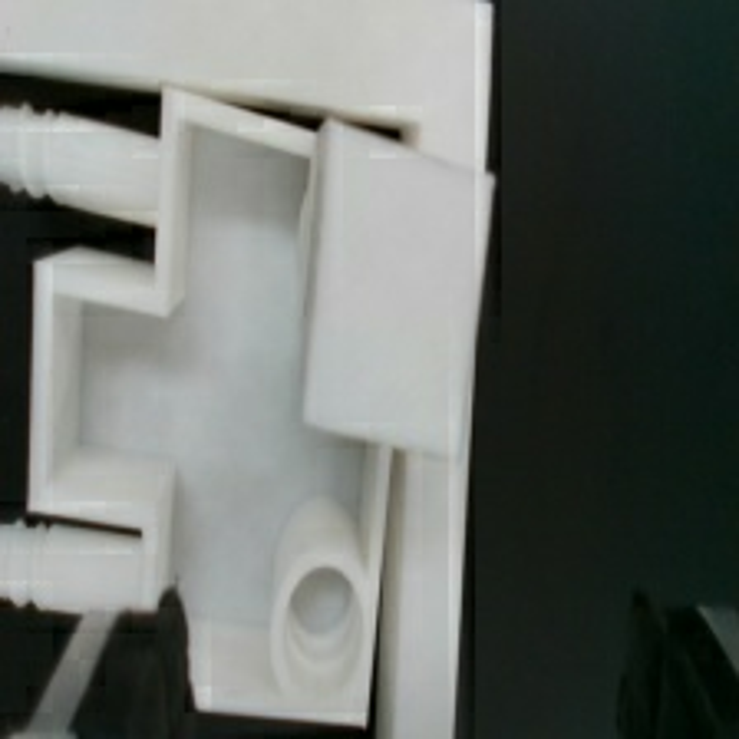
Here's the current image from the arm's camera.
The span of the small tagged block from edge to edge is 30mm.
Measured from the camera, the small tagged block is 94mm away.
